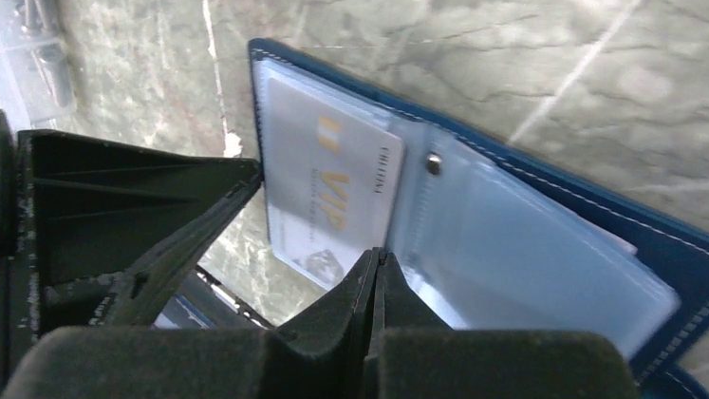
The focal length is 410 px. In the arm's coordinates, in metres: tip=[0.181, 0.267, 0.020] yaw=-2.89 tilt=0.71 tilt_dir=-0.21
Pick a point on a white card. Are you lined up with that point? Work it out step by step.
White card: pixel (332, 159)
Where the gripper would land if lowered vertically: (396, 244)
Offset right in the image ≈ -0.018 m
Offset up in the image ≈ 0.036 m
Image right, in the arm's axes = (cos(yaw), sin(yaw)) = (cos(-2.89), sin(-2.89)) = (-0.969, -0.249)
Image up, in the arm's axes = (-sin(yaw), cos(yaw)) = (0.249, -0.969)
Move = offset right · image right + offset up · image up = -0.018 · (-0.969, -0.249) + 0.036 · (0.249, -0.969) = (0.026, -0.030) m
New position = tip + move = (0.181, 0.267) + (0.026, -0.030) = (0.207, 0.237) m
Length of the move = √(0.026² + (-0.030)²) = 0.040 m
Lined up (within 0.02 m)? 0.040 ≥ 0.02, so no
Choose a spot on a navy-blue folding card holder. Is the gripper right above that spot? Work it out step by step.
Navy-blue folding card holder: pixel (704, 266)
Where the gripper would land if lowered vertically: (396, 244)
Offset right in the image ≈ 0.088 m
Offset up in the image ≈ 0.035 m (measured parallel to the ground, though from here the point appears below the landing spot)
Image right, in the arm's axes = (cos(yaw), sin(yaw)) = (cos(-2.89), sin(-2.89)) = (-0.969, -0.249)
Image up, in the arm's axes = (-sin(yaw), cos(yaw)) = (0.249, -0.969)
Move = offset right · image right + offset up · image up = 0.088 · (-0.969, -0.249) + 0.035 · (0.249, -0.969) = (-0.077, -0.056) m
New position = tip + move = (0.181, 0.267) + (-0.077, -0.056) = (0.104, 0.211) m
Length of the move = √((-0.077)² + (-0.056)²) = 0.095 m
Lined up (within 0.02 m)? 0.095 ≥ 0.02, so no
